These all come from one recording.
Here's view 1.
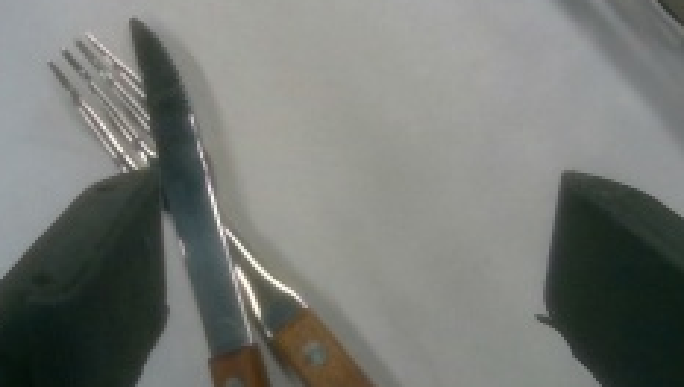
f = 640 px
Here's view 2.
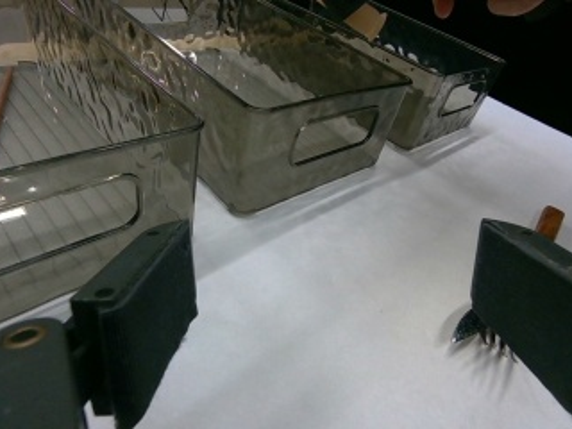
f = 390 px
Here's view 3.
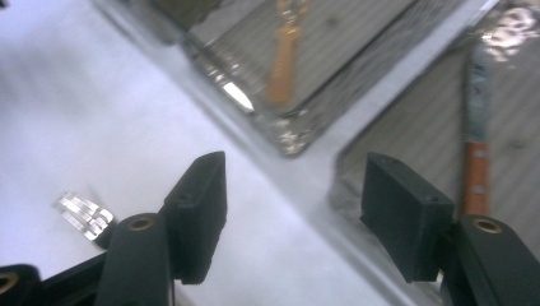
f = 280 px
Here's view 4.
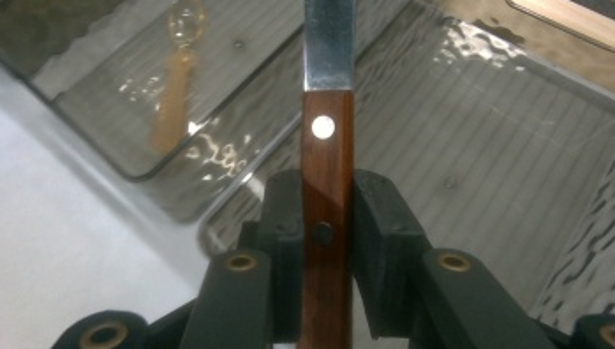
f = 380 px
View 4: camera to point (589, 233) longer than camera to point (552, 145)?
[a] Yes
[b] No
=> b
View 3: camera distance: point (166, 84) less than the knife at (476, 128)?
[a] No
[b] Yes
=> a
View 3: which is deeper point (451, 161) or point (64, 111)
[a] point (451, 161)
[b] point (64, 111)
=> b
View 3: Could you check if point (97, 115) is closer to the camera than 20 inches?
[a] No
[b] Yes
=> b
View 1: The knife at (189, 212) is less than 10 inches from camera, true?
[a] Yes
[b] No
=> a
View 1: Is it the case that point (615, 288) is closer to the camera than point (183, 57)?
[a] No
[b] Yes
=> b
